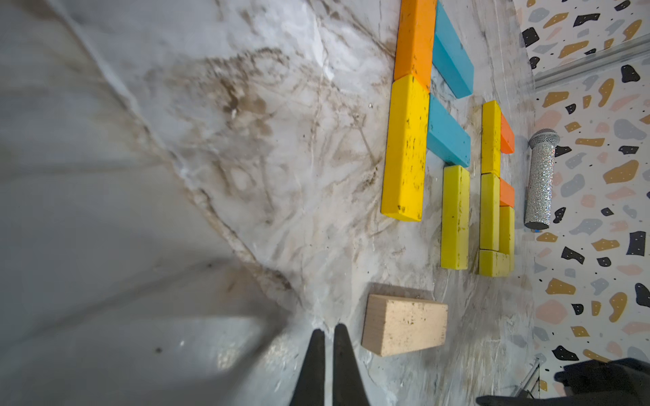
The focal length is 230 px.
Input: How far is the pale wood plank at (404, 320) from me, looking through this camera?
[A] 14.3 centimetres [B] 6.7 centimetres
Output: A
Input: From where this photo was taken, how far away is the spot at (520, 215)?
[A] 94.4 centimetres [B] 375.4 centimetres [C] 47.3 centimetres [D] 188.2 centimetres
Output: C
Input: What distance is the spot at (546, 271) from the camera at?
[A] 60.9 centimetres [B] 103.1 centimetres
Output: A
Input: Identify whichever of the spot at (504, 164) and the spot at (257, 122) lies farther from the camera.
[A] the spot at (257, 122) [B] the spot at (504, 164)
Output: B
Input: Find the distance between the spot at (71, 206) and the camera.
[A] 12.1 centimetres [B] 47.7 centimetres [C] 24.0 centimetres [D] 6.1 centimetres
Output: D
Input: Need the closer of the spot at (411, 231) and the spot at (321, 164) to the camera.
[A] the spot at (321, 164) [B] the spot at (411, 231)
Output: A
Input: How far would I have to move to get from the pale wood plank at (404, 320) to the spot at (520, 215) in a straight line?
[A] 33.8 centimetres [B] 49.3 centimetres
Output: B
